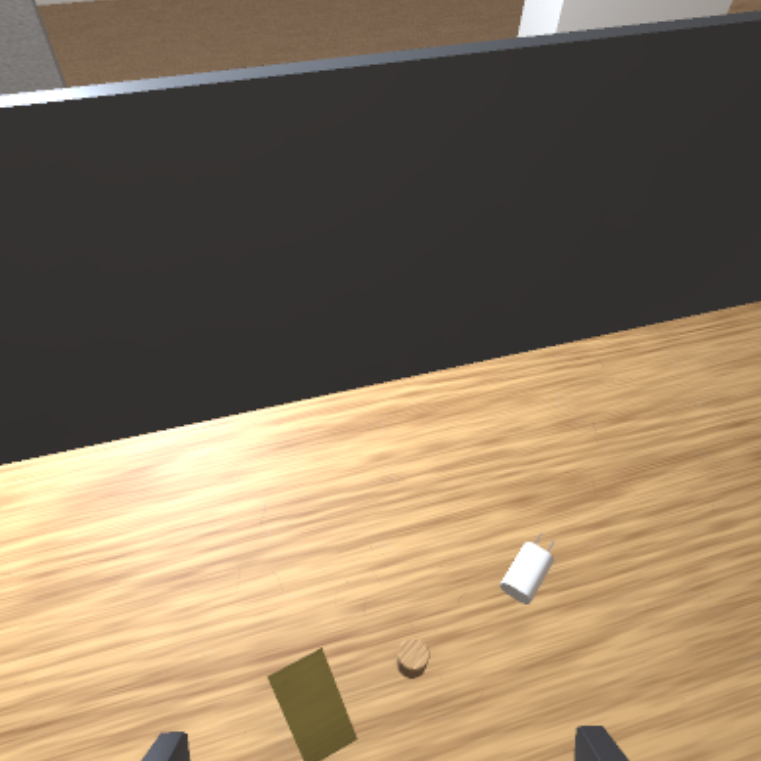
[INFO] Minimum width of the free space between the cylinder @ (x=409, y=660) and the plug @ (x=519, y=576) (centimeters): 8.9
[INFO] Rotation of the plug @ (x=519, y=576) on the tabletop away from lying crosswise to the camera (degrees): 56
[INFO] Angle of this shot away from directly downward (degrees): 41
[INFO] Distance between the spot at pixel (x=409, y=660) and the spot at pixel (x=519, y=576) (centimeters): 12.2
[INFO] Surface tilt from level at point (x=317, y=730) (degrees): 52
